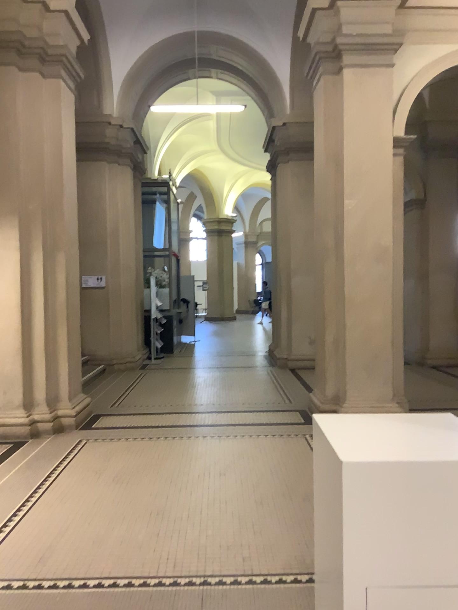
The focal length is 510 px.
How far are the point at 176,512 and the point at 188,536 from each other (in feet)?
1.15

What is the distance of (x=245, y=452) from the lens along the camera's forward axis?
4.70 meters

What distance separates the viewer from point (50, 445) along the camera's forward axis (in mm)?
4996

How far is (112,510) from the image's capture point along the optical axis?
3586 mm

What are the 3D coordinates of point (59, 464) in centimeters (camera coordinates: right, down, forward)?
(-149, 147, 448)

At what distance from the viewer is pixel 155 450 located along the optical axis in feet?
15.9

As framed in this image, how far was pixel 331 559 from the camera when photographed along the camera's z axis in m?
1.94

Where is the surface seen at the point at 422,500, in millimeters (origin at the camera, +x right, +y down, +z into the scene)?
(626, 652, 1634)

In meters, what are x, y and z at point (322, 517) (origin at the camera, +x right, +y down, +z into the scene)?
(0.38, 0.88, 2.03)

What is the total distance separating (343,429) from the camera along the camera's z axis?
197cm

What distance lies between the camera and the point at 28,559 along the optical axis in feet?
9.61

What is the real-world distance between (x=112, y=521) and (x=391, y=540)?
7.61 ft

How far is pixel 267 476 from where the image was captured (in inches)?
162

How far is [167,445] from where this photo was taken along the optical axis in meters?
4.98

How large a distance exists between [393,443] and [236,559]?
5.16 ft
